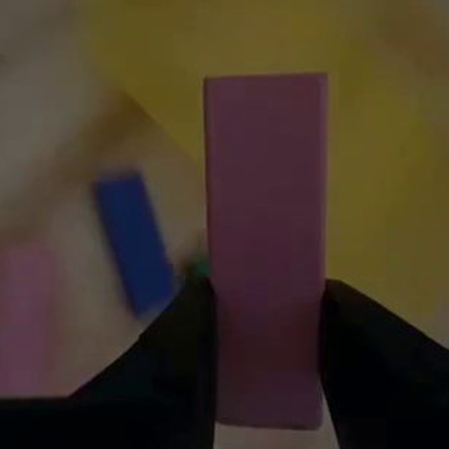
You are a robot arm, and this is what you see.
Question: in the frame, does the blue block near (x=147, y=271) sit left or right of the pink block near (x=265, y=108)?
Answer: Left.

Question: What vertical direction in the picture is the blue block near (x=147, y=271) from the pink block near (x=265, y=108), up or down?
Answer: Down.

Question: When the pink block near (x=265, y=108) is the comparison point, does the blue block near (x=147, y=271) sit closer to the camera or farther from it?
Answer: Farther.

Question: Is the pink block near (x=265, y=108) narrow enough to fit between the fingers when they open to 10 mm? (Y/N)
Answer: N.

